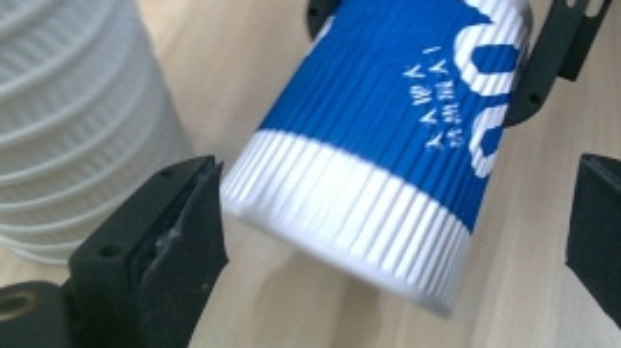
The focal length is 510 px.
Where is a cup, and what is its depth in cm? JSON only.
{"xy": [356, 178], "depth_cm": 11.5}
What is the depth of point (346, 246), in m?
0.111
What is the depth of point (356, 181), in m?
0.115
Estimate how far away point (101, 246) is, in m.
0.067
